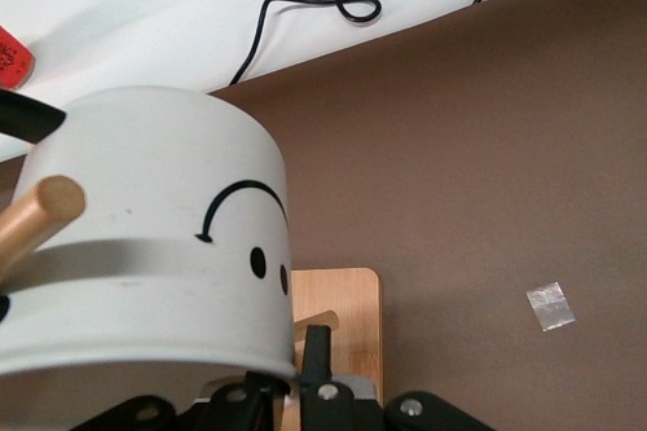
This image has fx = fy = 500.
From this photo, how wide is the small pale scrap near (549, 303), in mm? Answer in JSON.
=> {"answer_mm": 23}
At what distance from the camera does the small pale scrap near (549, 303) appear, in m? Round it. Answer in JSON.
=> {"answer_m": 0.36}
